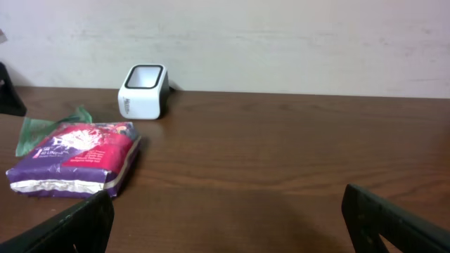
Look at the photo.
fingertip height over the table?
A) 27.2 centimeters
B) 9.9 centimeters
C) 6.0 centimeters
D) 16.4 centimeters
D
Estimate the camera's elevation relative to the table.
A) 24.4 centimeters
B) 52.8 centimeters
A
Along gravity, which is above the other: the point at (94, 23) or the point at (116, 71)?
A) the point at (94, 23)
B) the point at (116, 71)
A
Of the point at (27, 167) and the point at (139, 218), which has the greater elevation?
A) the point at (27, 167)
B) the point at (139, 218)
A
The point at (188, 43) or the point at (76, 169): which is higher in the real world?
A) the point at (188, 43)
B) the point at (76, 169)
A
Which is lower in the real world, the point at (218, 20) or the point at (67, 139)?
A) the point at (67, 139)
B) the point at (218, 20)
A
